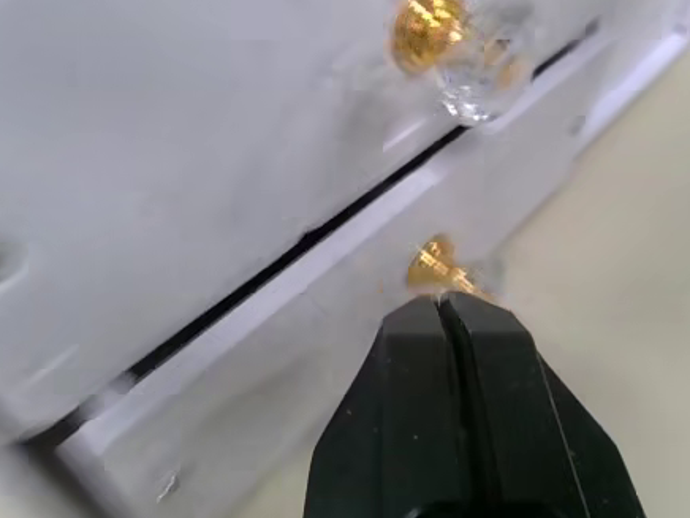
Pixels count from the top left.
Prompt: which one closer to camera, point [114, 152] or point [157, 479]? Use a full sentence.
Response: Comparing point [114, 152] with point [157, 479], the nearer to the camera is point [114, 152].

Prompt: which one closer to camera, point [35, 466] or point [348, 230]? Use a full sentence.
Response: Comparing point [35, 466] with point [348, 230], the nearer to the camera is point [35, 466].

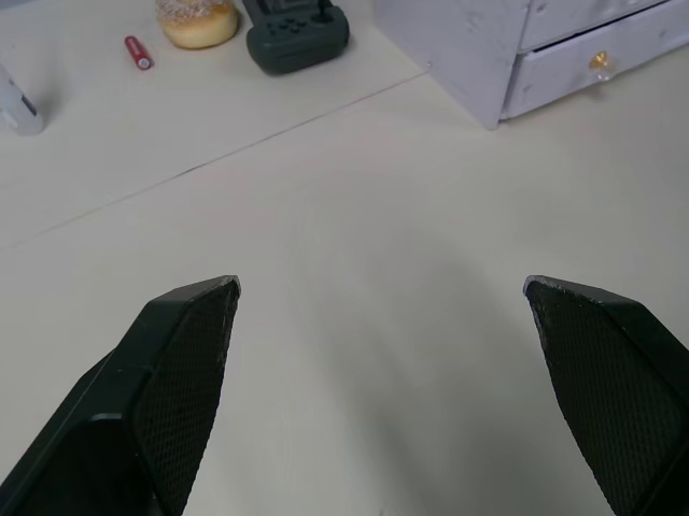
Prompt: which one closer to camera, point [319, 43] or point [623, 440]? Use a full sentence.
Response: Comparing point [319, 43] with point [623, 440], the nearer to the camera is point [623, 440].

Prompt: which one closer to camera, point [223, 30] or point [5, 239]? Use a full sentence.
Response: Comparing point [223, 30] with point [5, 239], the nearer to the camera is point [5, 239].

